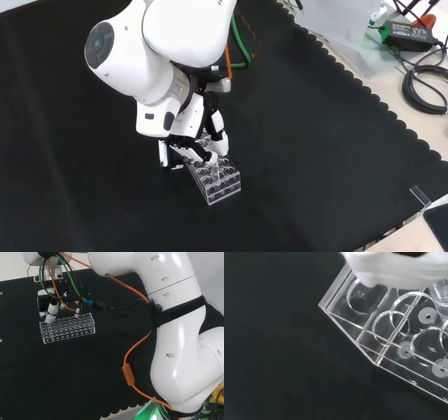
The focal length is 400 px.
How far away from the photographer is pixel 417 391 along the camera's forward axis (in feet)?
0.723

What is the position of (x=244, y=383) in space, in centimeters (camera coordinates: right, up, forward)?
(-6.2, -3.2, 27.5)

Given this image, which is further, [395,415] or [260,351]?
[260,351]

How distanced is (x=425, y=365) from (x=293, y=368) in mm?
89

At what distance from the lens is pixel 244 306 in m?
0.305

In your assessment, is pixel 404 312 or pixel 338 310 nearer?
pixel 338 310

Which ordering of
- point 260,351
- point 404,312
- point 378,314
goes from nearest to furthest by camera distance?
1. point 378,314
2. point 404,312
3. point 260,351

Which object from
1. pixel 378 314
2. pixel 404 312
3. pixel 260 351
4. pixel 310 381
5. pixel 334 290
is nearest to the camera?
pixel 334 290

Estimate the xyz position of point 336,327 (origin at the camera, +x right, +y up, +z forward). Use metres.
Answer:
(0.000, 0.006, 0.262)

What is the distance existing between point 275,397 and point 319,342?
0.148 ft

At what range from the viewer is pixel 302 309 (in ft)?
0.918

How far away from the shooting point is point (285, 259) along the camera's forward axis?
30.7 centimetres

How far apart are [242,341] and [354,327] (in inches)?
4.75

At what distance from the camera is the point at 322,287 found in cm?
28.0

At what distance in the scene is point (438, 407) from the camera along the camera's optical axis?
21.2cm

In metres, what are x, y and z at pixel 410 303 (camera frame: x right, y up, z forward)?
(0.044, 0.020, 0.234)

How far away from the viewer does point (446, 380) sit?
21.3cm

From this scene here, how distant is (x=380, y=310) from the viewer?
0.694ft

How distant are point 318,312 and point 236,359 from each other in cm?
6.9

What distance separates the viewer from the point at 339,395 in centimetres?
24.0

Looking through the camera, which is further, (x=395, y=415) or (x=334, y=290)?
(x=395, y=415)

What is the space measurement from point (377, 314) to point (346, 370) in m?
0.050

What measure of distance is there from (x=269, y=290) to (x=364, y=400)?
0.394ft
